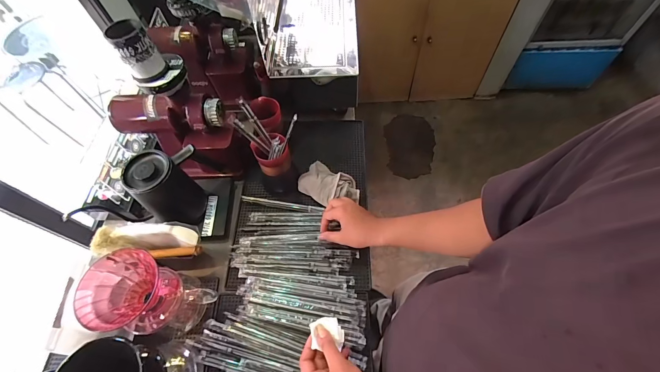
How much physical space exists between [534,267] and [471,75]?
1.85 meters

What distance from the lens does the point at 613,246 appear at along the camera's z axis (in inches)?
8.02

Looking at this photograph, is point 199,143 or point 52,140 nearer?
point 199,143

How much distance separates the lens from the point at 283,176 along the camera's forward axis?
2.236 feet

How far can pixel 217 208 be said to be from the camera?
26.57 inches

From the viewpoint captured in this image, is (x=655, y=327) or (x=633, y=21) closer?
(x=655, y=327)

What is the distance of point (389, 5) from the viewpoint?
4.644 feet

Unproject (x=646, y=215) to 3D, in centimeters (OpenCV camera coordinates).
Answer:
(21.0, 2.0, 19.9)

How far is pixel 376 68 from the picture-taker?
5.530 feet

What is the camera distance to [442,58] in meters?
1.69

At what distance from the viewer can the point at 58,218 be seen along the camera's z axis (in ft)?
4.08

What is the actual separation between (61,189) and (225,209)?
2.29 m

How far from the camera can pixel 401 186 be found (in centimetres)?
162.4

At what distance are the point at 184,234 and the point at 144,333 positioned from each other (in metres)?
0.17

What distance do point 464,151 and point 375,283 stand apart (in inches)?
36.55

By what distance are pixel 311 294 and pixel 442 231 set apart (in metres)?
0.27

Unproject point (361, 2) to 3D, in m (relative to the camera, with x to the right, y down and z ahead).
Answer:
(0.149, -0.860, 1.411)

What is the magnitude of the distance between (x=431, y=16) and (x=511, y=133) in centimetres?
86.1

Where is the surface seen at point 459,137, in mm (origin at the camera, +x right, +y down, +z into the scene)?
(776, -287, 1797)

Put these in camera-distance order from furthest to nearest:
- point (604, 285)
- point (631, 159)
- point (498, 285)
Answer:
point (498, 285), point (631, 159), point (604, 285)

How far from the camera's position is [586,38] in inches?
66.74

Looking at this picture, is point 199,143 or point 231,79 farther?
point 231,79

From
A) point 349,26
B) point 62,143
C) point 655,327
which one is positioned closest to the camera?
point 655,327
